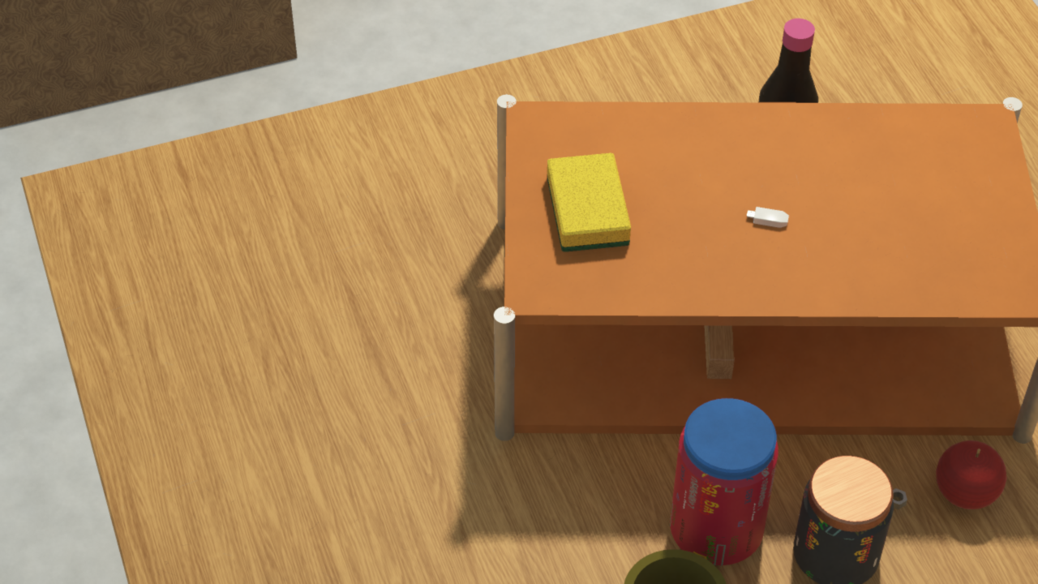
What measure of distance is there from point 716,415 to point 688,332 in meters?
0.246

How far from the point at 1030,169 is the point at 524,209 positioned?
2.033 ft

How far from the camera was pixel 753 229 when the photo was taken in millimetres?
1795

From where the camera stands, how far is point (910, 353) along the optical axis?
1911mm

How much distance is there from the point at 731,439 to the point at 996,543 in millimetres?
296

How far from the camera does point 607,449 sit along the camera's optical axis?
1850 millimetres

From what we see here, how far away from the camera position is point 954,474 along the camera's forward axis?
1773 millimetres

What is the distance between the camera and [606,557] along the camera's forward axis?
1.772 metres

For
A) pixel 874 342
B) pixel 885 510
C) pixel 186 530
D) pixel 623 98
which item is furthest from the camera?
pixel 623 98

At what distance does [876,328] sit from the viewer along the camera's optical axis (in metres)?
1.932

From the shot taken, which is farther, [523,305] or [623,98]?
[623,98]

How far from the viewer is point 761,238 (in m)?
1.787

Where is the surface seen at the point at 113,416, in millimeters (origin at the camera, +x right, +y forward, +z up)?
(-393, 1873, -120)

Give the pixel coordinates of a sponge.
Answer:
(588, 202)

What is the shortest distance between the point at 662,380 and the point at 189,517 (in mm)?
472

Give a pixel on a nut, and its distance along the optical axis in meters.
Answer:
[900, 495], 1.812 meters

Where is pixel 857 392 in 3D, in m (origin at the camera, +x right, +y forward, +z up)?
(0.328, 1.879, -0.098)

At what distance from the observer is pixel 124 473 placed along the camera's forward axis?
183.0 cm

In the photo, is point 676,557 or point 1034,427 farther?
point 1034,427
